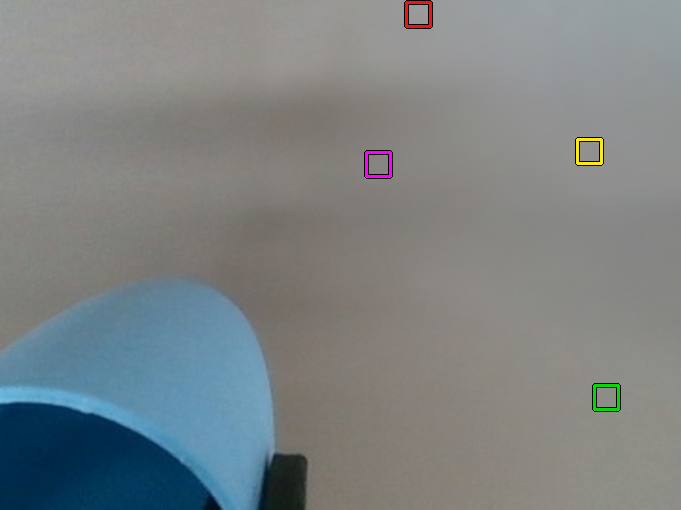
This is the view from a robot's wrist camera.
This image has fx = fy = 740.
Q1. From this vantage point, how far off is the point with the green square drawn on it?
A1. 40.7 centimeters

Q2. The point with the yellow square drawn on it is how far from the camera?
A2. 36.9 centimeters

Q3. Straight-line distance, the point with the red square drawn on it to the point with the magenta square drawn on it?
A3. 7.8 centimeters

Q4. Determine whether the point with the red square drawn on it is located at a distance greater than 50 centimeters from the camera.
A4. no

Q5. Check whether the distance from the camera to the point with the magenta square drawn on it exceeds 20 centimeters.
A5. yes

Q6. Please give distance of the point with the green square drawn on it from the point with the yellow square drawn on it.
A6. 13.6 centimeters

